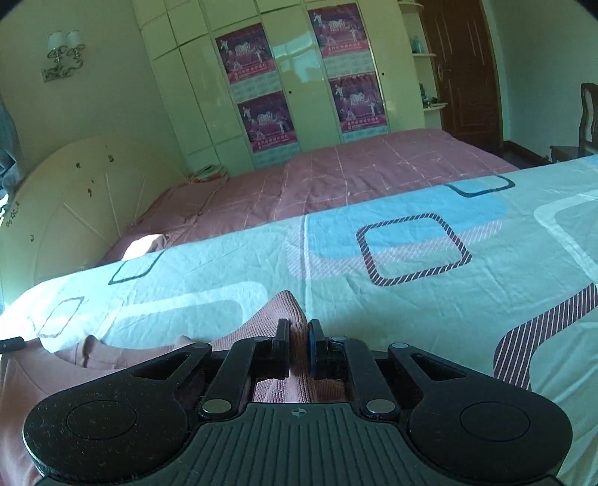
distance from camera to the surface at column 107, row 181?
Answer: 1.26 metres
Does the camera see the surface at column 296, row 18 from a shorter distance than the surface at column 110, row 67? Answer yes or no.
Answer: No
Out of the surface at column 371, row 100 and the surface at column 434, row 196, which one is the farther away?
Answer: The surface at column 371, row 100
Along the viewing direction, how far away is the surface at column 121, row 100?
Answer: 1.42 metres
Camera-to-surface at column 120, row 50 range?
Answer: 1.34 metres
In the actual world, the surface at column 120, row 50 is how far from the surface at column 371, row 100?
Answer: 2.05 metres
